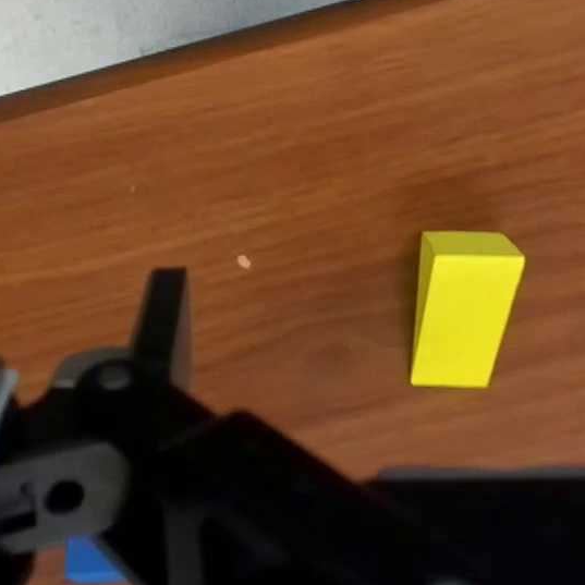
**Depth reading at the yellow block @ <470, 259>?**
Estimated at 26.3 centimeters.

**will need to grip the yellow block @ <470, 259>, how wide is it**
3.1 centimeters or so.

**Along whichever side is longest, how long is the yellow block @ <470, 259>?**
My estimate is 5.5 centimeters.

